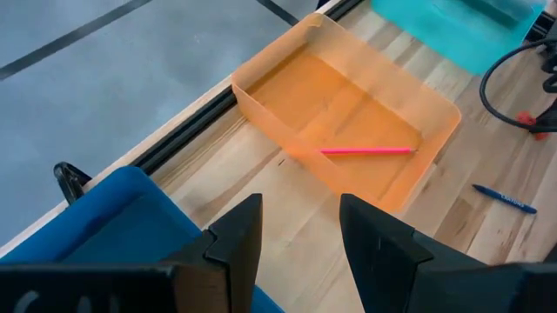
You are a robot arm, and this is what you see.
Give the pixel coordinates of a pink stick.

column 365, row 149

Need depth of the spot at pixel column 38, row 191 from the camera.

1.188 metres.

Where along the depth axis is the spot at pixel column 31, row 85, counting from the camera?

1.395 metres.

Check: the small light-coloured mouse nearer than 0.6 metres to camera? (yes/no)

No small light-coloured mouse in view.

